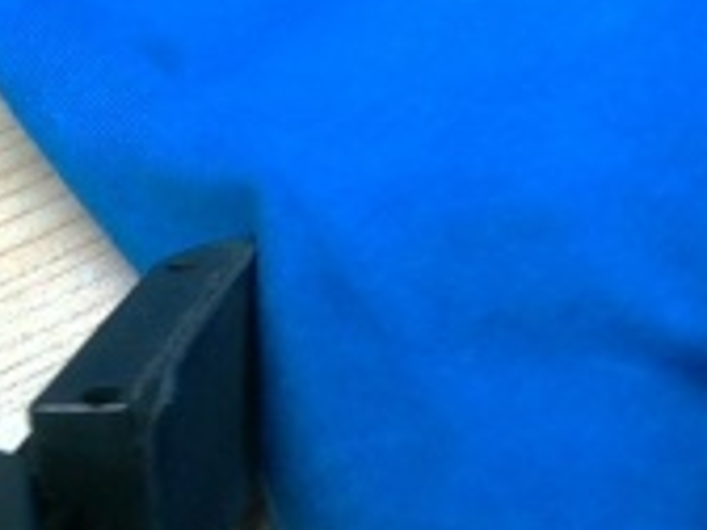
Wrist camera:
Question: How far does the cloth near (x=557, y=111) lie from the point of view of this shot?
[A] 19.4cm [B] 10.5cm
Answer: B

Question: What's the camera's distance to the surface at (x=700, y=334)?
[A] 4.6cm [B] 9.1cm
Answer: B

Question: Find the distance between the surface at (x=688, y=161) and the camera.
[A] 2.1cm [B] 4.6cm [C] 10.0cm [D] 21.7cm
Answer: C

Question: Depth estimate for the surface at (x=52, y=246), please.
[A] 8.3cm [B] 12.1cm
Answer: B

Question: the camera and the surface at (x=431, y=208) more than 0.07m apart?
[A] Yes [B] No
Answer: A

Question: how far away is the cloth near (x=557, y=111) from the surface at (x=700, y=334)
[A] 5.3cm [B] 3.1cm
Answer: B

